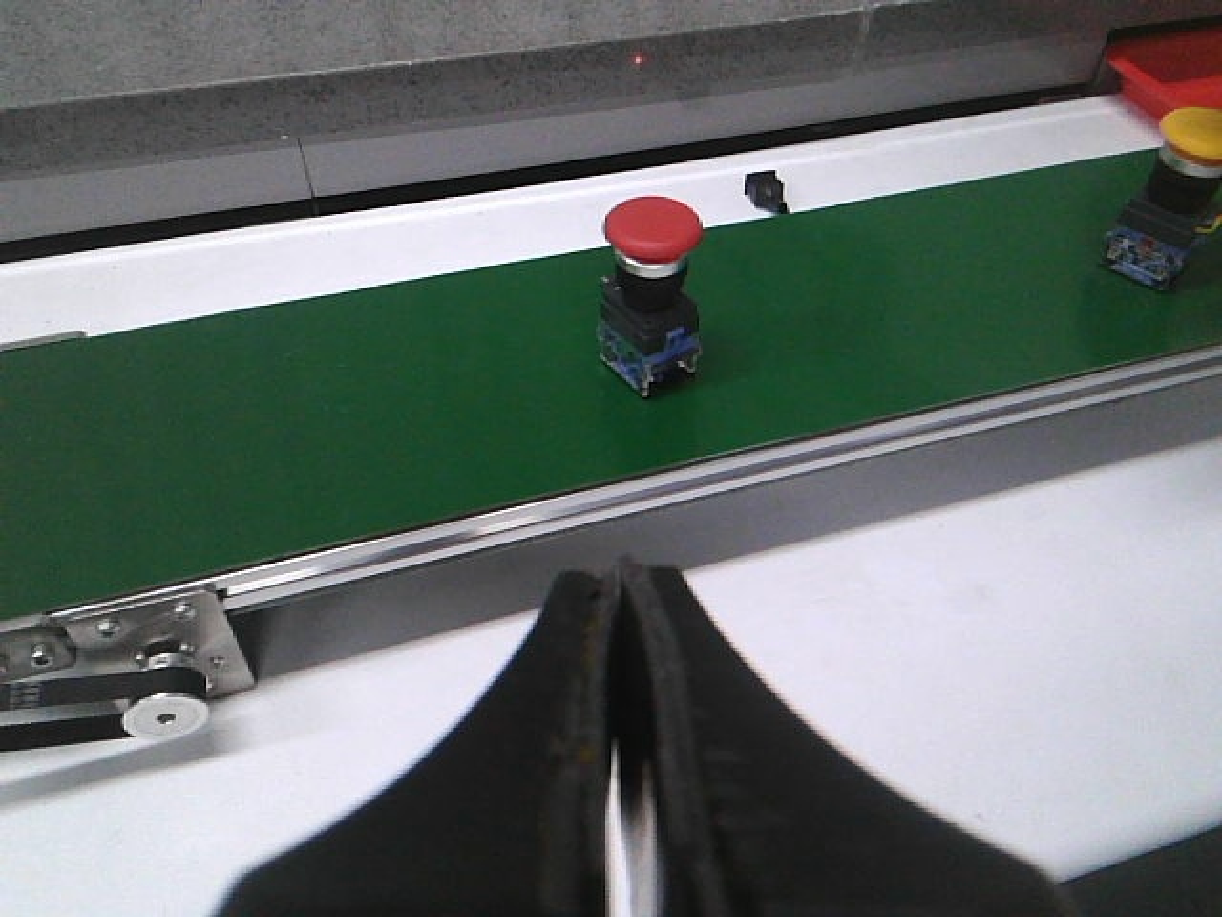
Trimming the picture from its left side, which would disappear sooner: the red button at (655,230) or the yellow button at (1190,128)?

The red button.

Is pulling the red button at (655,230) to the right in the photo a way to move it away from the yellow button at (1190,128)?

No.

